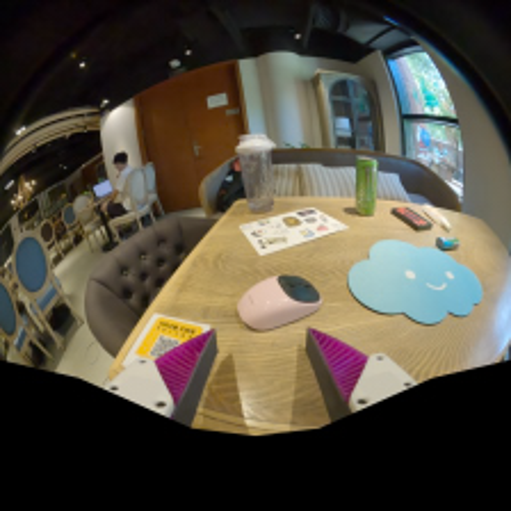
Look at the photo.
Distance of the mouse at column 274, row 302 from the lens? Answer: about 22.7 cm
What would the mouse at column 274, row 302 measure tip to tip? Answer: about 10.0 cm
